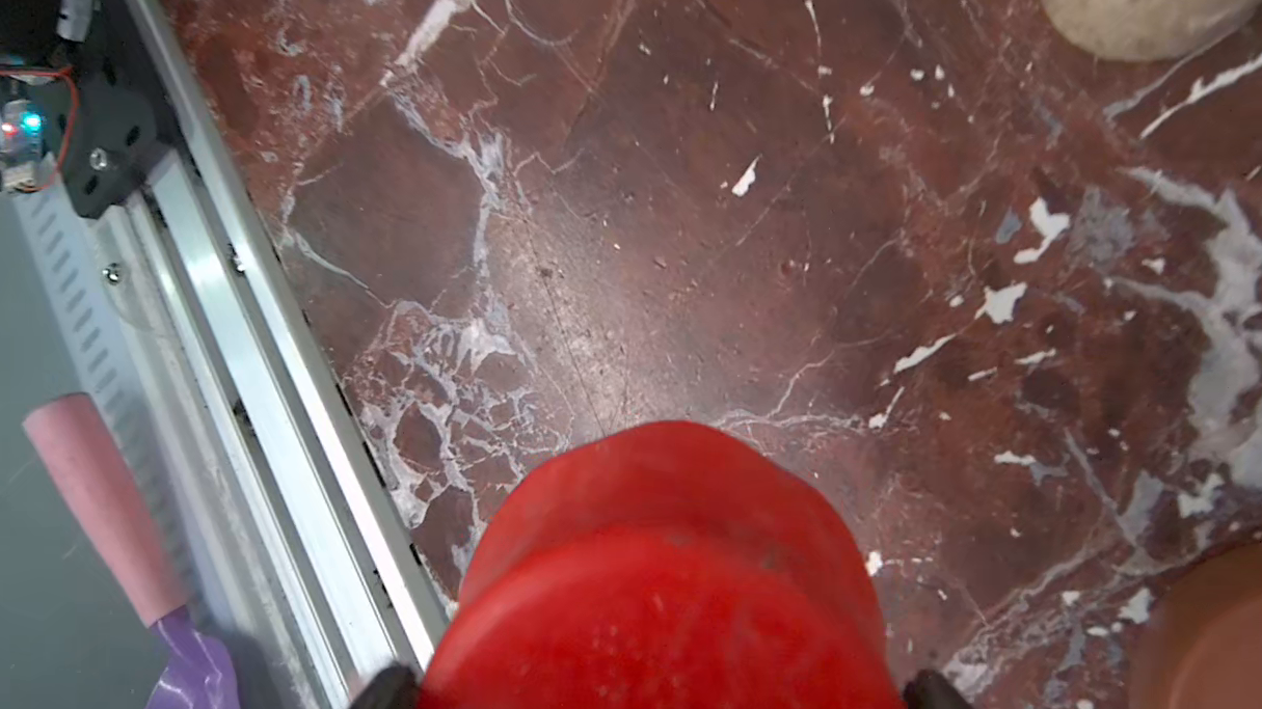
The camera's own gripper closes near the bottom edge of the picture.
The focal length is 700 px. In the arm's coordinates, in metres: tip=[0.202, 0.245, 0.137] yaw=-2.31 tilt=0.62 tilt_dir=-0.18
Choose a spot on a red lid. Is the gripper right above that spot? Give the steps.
Red lid: at (667, 706)
Going straight down, the gripper lands at: (808, 495)
Gap right in the picture ≈ 0.009 m (measured in the arm's xy plane; from this camera angle, the point appears left of the landing spot)
Gap up in the picture ≈ 0.009 m (measured in the arm's xy plane; from this camera angle, the point appears below the landing spot)
Picture right, in the arm's axes = (cos(yaw), sin(yaw)) = (cos(-2.31), sin(-2.31)) = (-0.674, -0.739)
Picture up, in the arm's axes = (-sin(yaw), cos(yaw)) = (0.739, -0.674)
Move = gap right × picture right + gap up × picture up = 0.009 × (-0.674, -0.739) + 0.009 × (0.739, -0.674) = (0.001, -0.013) m
Target = tip + move = (0.202, 0.245) + (0.001, -0.013) = (0.203, 0.232) m
Distance to move = √(0.001² + (-0.013)²) = 0.013 m
Lined up (within 0.02 m)? 0.013 < 0.02, so yes
